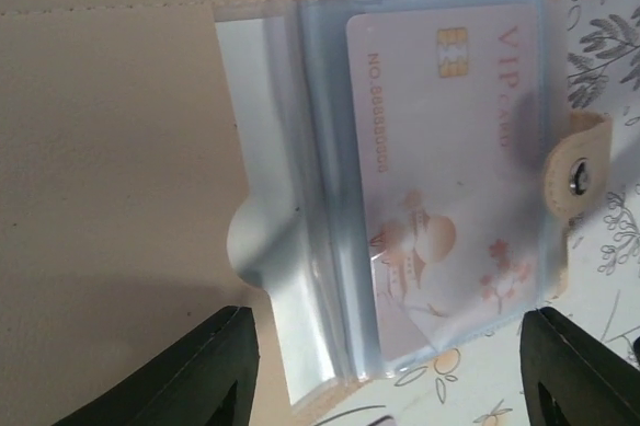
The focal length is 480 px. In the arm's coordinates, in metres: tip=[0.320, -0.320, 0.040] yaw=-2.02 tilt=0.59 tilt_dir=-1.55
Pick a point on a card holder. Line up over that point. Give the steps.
Card holder: pixel (111, 218)
Going straight down, the gripper lands at: (342, 290)
Error right in the picture ≈ -0.047 m
Error up in the picture ≈ 0.025 m
Picture right, in the arm's axes = (cos(yaw), sin(yaw)) = (cos(-2.02), sin(-2.02)) = (-0.434, -0.901)
Picture up, in the arm's axes = (-sin(yaw), cos(yaw)) = (0.901, -0.434)
Move = error right × picture right + error up × picture up = -0.047 × (-0.434, -0.901) + 0.025 × (0.901, -0.434) = (0.043, 0.031) m
Goal = tip + move = (0.320, -0.320) + (0.043, 0.031) = (0.363, -0.289) m
Distance to move = √(0.043² + 0.031²) = 0.053 m
Lined up before the move (within 0.02 m)? 0.053 ≥ 0.02, so no
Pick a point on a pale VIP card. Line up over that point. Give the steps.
Pale VIP card: pixel (446, 76)
Going straight down, the gripper lands at: (342, 290)
Error right in the picture ≈ 0.027 m
Error up in the picture ≈ 0.051 m
Picture right, in the arm's axes = (cos(yaw), sin(yaw)) = (cos(-2.02), sin(-2.02)) = (-0.434, -0.901)
Picture up, in the arm's axes = (-sin(yaw), cos(yaw)) = (0.901, -0.434)
Move = error right × picture right + error up × picture up = 0.027 × (-0.434, -0.901) + 0.051 × (0.901, -0.434) = (0.034, -0.046) m
Goal = tip + move = (0.320, -0.320) + (0.034, -0.046) = (0.354, -0.366) m
Distance to move = √(0.034² + (-0.046)²) = 0.057 m
Lined up before the move (within 0.02 m)? 0.057 ≥ 0.02, so no
